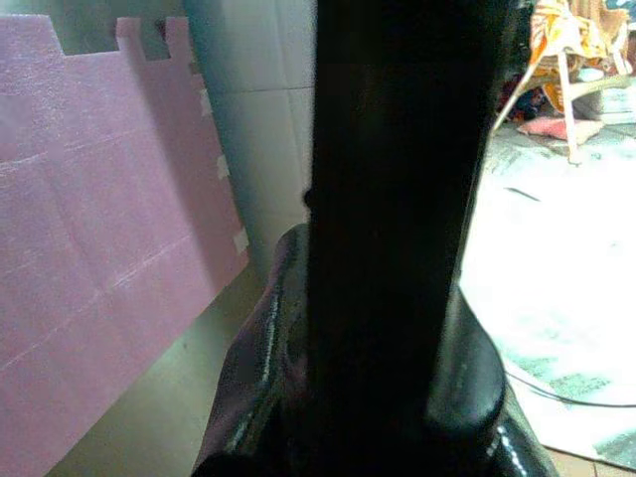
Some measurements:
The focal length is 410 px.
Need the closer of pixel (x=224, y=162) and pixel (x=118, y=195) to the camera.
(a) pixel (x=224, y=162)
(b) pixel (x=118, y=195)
(b)
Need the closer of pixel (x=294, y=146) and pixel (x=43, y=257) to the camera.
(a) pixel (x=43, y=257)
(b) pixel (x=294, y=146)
(a)
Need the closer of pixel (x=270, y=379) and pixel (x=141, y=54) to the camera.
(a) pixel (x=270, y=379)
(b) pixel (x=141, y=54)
(a)
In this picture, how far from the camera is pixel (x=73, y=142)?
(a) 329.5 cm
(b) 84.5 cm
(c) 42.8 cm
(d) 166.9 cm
(c)
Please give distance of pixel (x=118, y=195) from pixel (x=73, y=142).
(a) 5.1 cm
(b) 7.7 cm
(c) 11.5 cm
(b)
